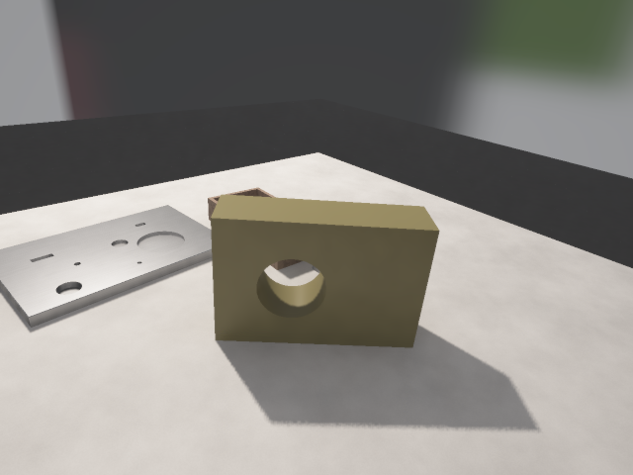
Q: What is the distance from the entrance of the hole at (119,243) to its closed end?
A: 0.3 centimetres
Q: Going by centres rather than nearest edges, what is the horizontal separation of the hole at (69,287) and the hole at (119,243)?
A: 8.1 centimetres
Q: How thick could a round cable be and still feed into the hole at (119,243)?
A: 1.5 centimetres
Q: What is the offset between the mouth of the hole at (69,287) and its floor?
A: 0.6 centimetres
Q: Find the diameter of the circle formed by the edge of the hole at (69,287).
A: 1.9 centimetres
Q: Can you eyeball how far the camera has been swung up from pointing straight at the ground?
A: 63°
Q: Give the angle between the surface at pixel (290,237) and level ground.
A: 90°
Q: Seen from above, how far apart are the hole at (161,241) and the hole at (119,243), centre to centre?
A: 3.9 centimetres
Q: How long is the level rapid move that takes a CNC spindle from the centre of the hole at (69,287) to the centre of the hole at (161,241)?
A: 10.2 centimetres
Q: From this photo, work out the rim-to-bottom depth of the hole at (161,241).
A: 0.3 centimetres
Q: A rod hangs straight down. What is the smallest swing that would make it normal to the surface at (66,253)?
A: 0°
